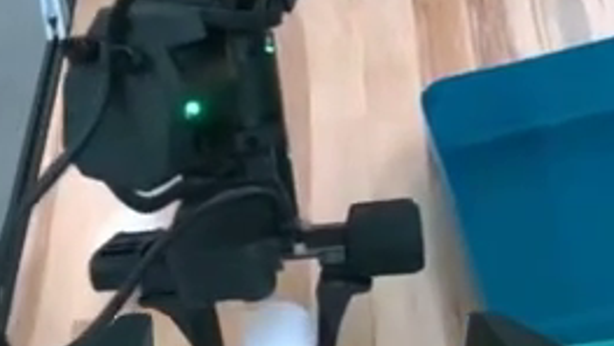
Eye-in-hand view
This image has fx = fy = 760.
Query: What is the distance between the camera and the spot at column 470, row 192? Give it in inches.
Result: 21.9
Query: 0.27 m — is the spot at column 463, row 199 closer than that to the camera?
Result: No
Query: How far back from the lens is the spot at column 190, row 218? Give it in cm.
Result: 35.4
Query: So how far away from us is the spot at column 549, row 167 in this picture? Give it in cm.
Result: 55.7
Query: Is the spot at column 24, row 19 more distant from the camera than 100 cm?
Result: Yes
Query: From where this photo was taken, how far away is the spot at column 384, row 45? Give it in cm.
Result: 65.6
